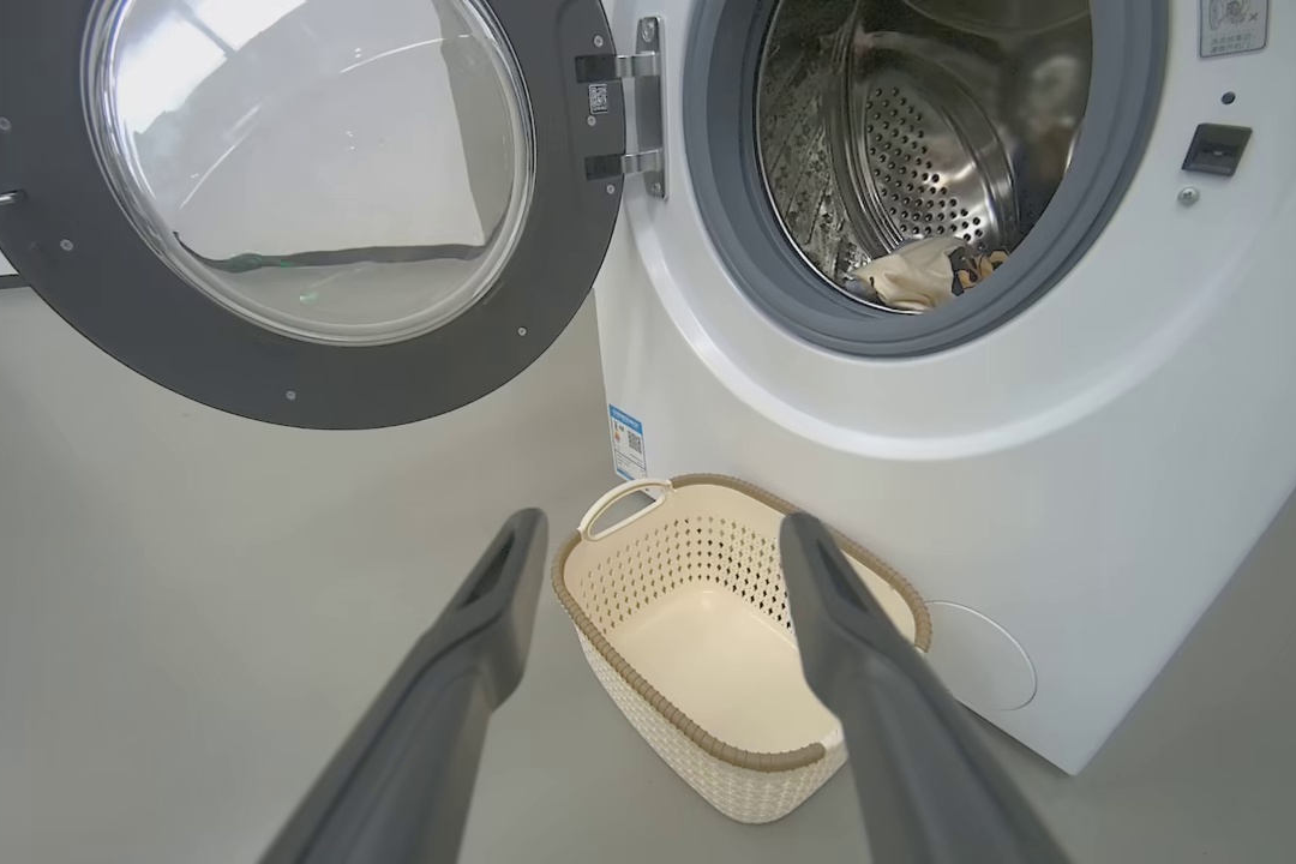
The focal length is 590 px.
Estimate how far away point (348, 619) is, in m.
0.624
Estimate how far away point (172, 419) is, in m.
1.033
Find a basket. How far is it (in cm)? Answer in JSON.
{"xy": [670, 580], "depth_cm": 60.7}
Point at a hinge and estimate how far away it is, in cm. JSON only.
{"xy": [600, 67], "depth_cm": 45.3}
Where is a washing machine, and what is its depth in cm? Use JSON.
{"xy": [947, 343], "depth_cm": 39.1}
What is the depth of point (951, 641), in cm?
46.3
